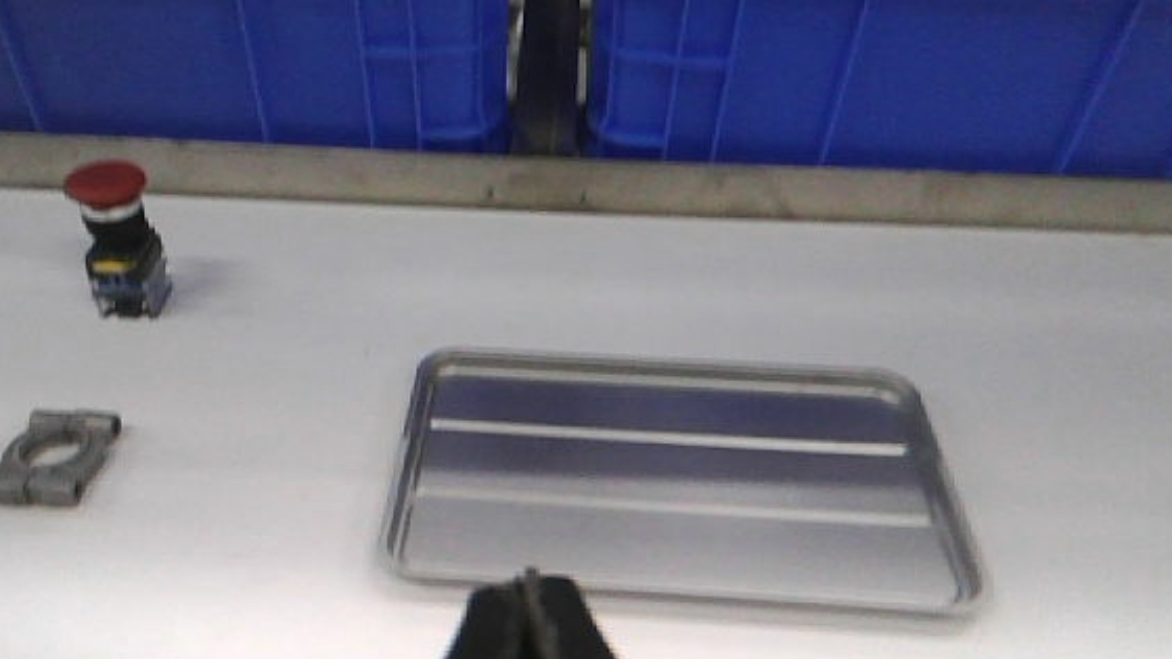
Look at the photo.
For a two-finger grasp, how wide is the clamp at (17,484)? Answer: 5.0 cm
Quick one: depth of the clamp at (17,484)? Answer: 41.6 cm
